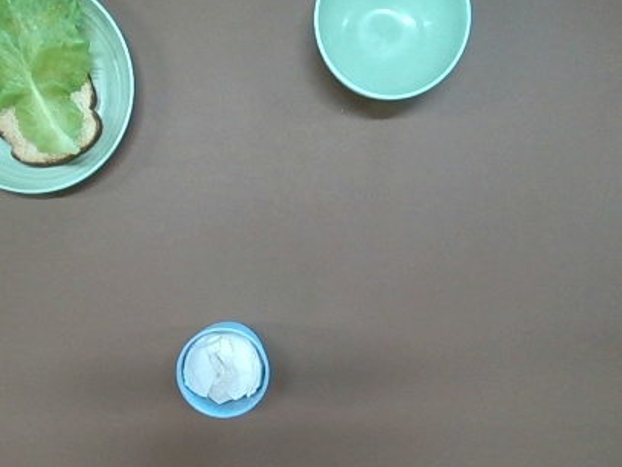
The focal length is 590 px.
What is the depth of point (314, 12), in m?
0.506
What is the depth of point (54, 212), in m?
0.589
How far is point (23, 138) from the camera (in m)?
0.557
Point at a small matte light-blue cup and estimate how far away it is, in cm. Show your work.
Position in the image: (232, 409)
Opposite edges: (202, 330), (243, 412)
Apparent span = sqrt((243 - 202)^2 + (412 - 330)^2) = 92 px
Physical span ≈ 7.9 cm
Distance = focal length * physical span / apparent span = 590 * 7.9 / 92 = 50.7 cm
